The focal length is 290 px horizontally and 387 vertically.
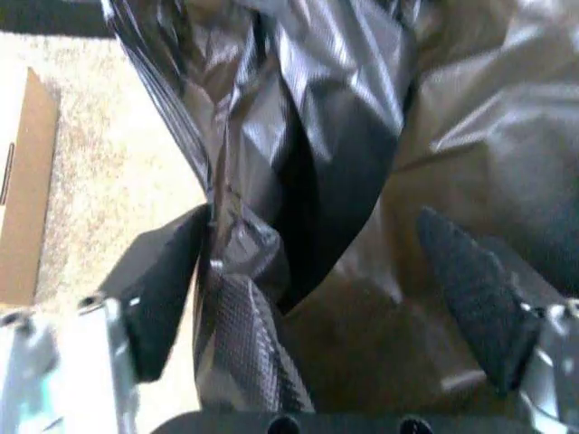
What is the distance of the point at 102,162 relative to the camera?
0.358m

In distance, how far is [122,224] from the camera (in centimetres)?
34.8

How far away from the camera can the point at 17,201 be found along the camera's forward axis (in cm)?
30.1

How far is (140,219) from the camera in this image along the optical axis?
35.5cm

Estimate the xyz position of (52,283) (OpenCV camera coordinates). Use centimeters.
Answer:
(-25.6, 5.2, 31.3)

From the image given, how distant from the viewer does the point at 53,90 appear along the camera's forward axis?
361mm

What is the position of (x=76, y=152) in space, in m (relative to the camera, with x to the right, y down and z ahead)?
(-0.258, -0.061, 0.352)

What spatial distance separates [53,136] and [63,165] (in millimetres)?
32

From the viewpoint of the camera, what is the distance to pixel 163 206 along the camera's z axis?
366mm

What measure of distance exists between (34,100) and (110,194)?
0.109m

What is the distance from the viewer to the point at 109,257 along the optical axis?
0.335 m

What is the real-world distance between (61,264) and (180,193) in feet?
0.461

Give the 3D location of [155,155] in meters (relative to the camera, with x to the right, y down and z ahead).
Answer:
(-0.174, -0.062, 0.378)

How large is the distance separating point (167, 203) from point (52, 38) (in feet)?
0.733

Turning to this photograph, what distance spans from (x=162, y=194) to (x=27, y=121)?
147 mm

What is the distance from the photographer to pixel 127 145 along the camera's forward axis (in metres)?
0.371

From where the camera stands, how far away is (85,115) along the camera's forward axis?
0.365 m

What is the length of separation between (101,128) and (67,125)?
0.037 metres
